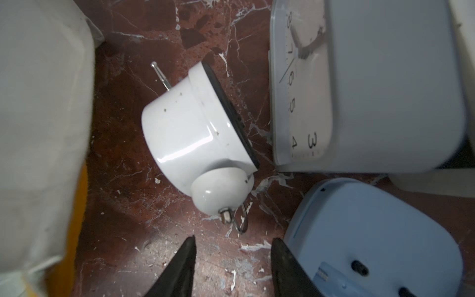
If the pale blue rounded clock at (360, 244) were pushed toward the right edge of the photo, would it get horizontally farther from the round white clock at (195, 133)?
yes

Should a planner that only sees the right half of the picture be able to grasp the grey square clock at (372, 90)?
yes

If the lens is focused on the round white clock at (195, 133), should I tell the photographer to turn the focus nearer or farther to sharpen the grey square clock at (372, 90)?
nearer

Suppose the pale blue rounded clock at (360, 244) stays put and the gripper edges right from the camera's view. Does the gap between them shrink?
yes

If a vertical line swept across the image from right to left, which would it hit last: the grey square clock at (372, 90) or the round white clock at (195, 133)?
the round white clock

